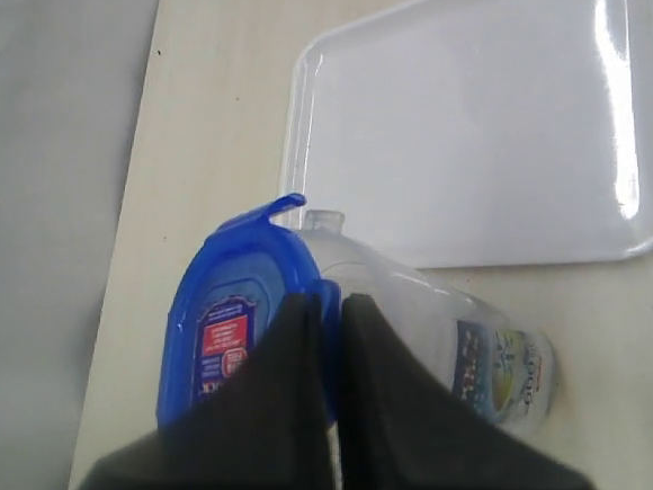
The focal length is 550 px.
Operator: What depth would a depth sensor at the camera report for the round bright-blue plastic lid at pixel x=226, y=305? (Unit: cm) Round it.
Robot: Around 15 centimetres.
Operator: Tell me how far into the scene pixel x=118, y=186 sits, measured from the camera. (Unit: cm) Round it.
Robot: Around 59 centimetres.
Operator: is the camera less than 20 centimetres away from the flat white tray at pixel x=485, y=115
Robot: Nope.
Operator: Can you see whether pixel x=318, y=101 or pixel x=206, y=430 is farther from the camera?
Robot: Pixel x=318, y=101.
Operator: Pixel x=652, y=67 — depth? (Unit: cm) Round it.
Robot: Around 28 centimetres.
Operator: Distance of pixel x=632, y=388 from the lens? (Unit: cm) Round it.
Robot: Around 26 centimetres.
